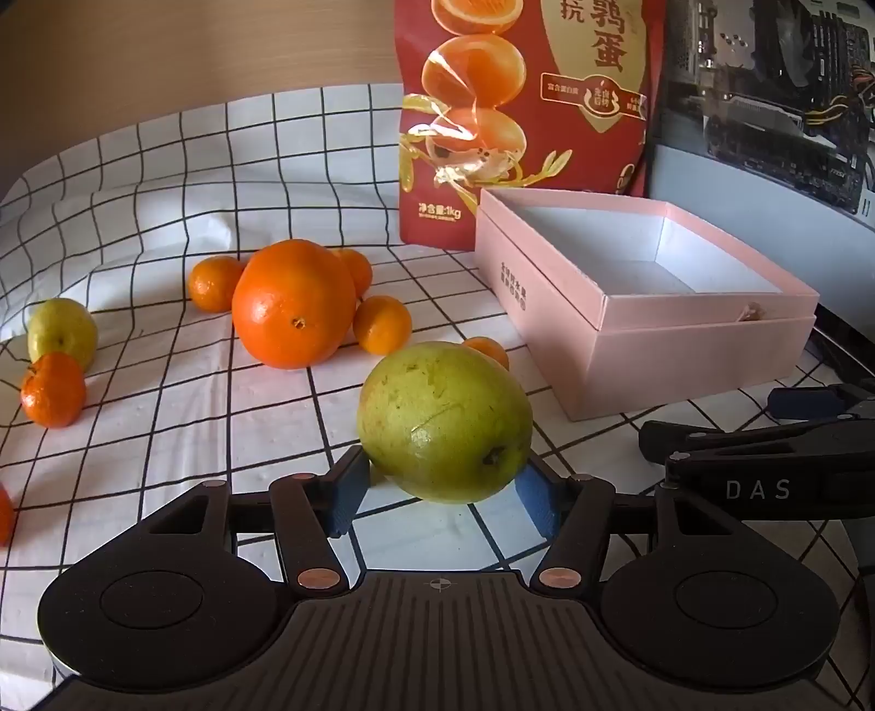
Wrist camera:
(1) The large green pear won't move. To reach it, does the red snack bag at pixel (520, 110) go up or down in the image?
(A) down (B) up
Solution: A
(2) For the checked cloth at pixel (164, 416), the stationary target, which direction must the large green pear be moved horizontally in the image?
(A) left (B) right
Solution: A
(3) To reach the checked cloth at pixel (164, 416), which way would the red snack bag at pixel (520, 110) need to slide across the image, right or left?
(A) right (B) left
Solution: B
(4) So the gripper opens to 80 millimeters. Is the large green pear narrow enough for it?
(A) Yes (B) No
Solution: A
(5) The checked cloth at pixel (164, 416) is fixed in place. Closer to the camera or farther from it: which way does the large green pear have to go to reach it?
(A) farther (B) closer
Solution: A
